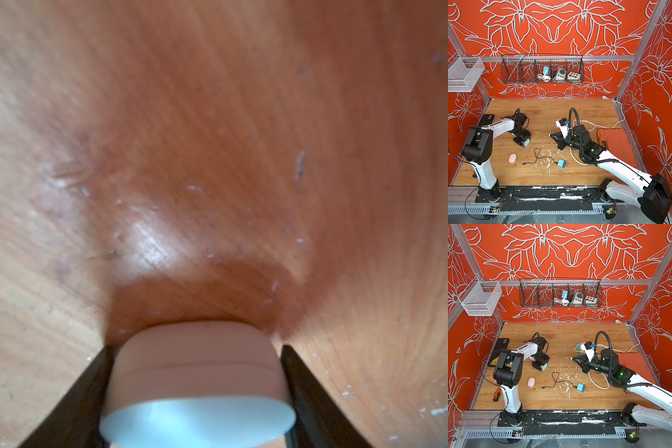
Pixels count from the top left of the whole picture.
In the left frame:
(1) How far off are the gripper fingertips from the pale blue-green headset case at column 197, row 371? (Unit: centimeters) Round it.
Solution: 3 cm in a straight line.
